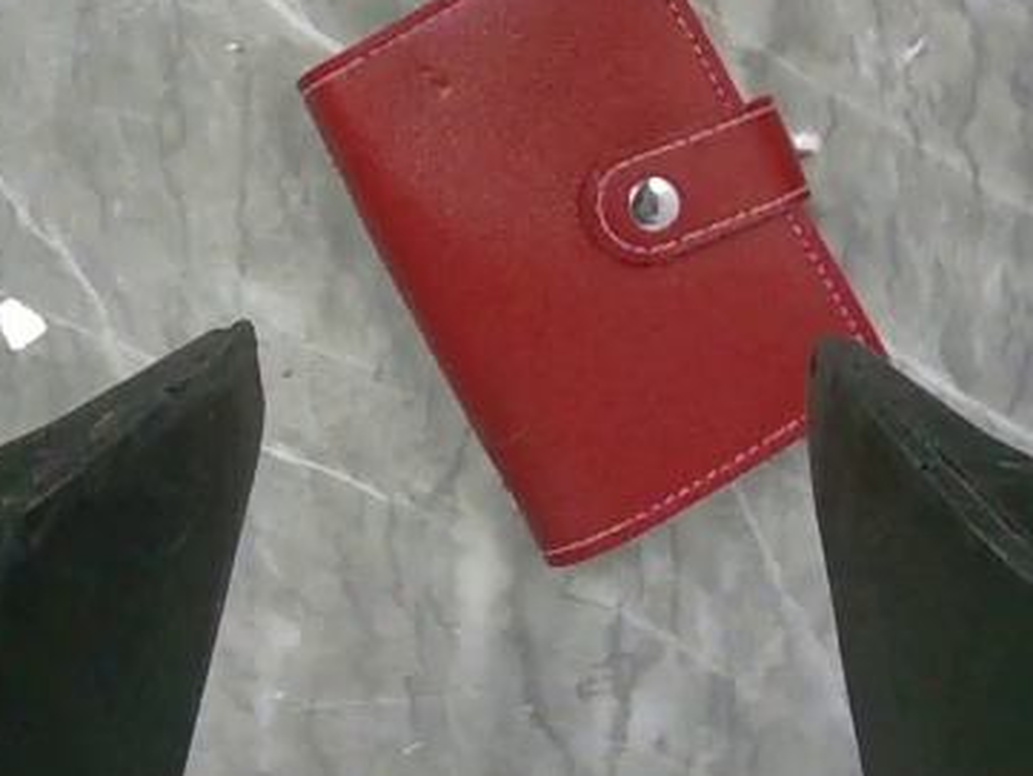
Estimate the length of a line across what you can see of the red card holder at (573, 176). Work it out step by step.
Real size ≈ 7.6 cm
Edge pixels: (423, 330), (782, 129)
Apparent size = √((782 - 423)² + (330 - 129)²) = 411 px
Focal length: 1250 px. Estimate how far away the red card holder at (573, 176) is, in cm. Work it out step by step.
Distance from the camera = focal length × real size / apparent size = 1250 × 7.6 / 411 = 23.1 cm
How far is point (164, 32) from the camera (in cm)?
24.3
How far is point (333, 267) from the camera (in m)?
0.248
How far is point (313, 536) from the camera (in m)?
0.251
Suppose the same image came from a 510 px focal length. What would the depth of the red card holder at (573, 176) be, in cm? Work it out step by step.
Distance from the camera = focal length × real size / apparent size = 510 × 7.6 / 411 = 9.4 cm
